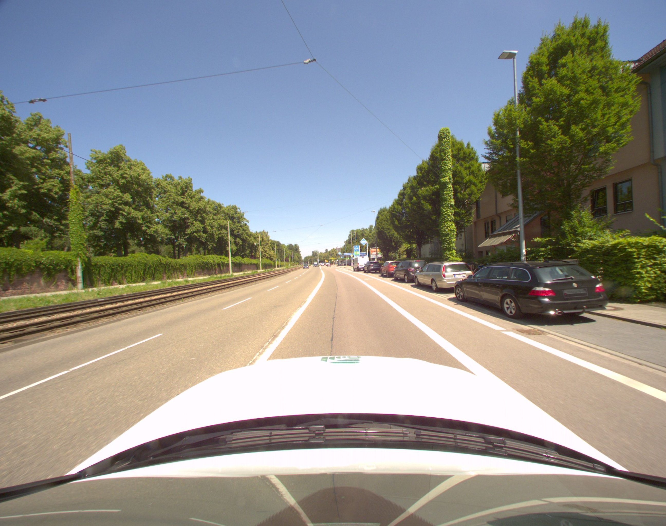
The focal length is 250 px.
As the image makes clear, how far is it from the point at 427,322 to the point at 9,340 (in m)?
10.1

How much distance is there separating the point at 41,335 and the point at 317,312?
673 centimetres

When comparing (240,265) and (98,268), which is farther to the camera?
(240,265)

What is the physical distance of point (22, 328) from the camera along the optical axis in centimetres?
759

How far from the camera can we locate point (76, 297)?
1322 cm

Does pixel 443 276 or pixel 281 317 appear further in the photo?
pixel 443 276

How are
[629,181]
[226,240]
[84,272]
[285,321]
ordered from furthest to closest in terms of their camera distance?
[226,240]
[84,272]
[629,181]
[285,321]

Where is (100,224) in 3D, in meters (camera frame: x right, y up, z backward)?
(-25.56, 3.97, -26.85)

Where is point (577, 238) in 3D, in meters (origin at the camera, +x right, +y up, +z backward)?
(9.38, 0.88, -9.75)

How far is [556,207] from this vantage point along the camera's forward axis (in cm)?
1065

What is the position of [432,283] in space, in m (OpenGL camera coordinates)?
(4.92, -1.12, -12.99)

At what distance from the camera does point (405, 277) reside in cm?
1794

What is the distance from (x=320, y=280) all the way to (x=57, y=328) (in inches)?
633

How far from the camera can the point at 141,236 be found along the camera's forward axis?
2898 cm

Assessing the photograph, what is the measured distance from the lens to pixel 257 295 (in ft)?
42.1

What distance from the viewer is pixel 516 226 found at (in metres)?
15.6

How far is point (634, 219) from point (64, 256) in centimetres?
3524

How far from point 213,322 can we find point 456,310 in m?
7.39

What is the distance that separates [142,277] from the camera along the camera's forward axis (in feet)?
88.3

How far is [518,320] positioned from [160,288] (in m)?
22.5

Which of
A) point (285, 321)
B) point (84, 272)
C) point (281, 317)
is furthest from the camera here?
point (84, 272)

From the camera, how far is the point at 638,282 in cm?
705

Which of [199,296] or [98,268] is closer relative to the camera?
[199,296]
